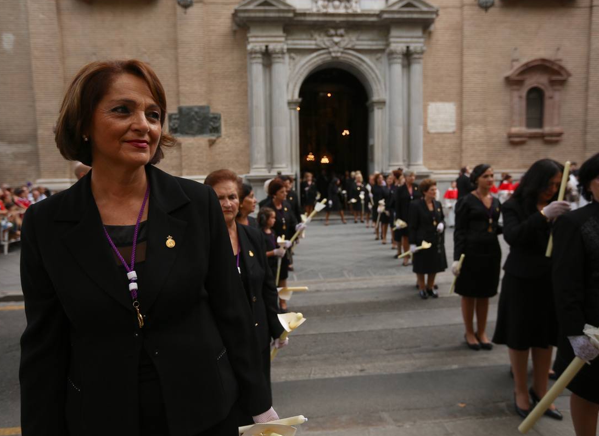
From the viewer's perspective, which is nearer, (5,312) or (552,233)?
(552,233)

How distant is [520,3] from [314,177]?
42.3ft

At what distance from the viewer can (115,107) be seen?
1.71 m

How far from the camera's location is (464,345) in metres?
5.43

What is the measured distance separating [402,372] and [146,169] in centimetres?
375

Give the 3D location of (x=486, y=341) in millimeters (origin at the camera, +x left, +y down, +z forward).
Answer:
(-2207, 1464, 5371)

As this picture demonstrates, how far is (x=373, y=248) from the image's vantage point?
40.0 ft

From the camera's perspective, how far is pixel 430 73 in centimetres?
1810

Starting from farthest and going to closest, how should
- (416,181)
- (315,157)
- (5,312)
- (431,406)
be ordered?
(315,157), (416,181), (5,312), (431,406)

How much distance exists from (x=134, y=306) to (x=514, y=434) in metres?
3.28

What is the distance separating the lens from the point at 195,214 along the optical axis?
5.95 feet

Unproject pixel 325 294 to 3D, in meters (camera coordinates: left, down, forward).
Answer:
(-0.46, 1.33, 7.91)

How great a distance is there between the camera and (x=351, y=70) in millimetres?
18531

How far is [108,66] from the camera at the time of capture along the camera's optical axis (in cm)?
171

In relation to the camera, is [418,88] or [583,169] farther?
[418,88]

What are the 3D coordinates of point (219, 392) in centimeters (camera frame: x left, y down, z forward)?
(31, 67, 176)

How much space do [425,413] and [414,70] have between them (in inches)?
635

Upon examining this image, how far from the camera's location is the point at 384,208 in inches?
496

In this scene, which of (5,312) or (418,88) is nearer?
(5,312)

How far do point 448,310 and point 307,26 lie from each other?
1397cm

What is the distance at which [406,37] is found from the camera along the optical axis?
17.4m

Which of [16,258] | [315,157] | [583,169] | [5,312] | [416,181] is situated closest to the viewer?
[583,169]

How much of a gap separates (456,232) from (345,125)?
68.7ft
